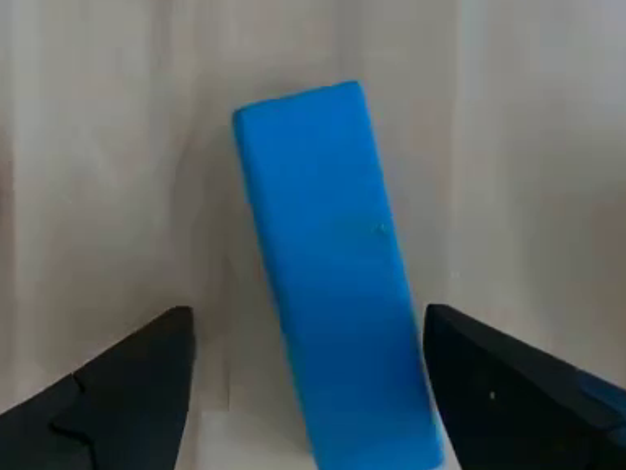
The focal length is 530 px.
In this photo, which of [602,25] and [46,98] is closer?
[46,98]

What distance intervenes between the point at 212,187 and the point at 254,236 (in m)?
0.014

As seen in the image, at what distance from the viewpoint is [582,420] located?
65 mm

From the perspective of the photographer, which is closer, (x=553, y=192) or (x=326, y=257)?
(x=326, y=257)

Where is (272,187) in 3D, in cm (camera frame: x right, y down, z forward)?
(-0.8, -0.9, 9.6)

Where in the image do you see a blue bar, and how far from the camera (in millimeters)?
[339,283], 99 millimeters

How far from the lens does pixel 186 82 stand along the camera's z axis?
0.358 ft

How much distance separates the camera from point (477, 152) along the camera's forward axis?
0.398 feet

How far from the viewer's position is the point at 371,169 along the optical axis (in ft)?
0.326

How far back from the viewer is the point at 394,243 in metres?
0.101

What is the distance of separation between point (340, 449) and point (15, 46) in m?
0.103

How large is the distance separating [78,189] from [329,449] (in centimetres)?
7.2

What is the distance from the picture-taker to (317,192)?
0.321ft

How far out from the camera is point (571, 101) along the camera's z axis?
4.91 inches

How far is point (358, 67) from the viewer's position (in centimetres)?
11.5

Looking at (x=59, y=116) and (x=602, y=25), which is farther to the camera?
(x=602, y=25)

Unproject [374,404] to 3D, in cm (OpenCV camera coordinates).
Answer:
(1.2, 3.2, 10.2)

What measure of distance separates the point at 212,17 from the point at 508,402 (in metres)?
0.091
